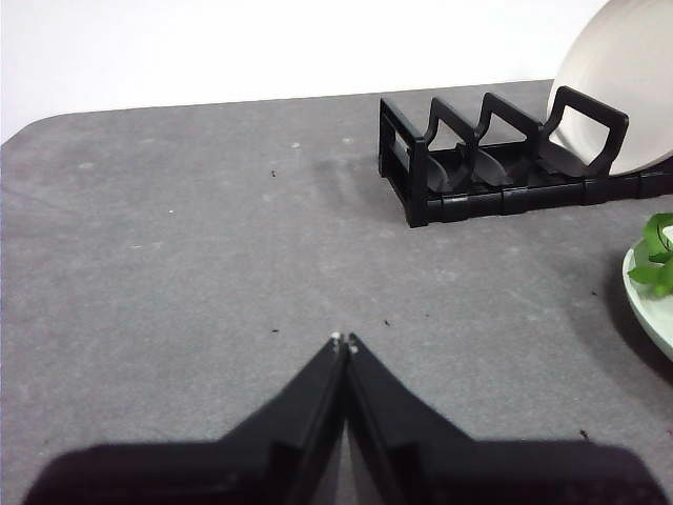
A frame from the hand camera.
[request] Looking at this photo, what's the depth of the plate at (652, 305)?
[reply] roughly 11.7in
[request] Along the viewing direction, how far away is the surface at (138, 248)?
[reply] roughly 15.4in
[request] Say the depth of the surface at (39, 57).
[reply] roughly 25.5in
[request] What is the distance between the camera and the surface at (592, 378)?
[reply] roughly 10.6in
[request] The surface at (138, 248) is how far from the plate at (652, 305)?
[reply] roughly 14.7in
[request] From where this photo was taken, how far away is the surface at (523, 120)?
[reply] roughly 17.3in
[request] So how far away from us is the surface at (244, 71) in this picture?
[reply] roughly 27.7in
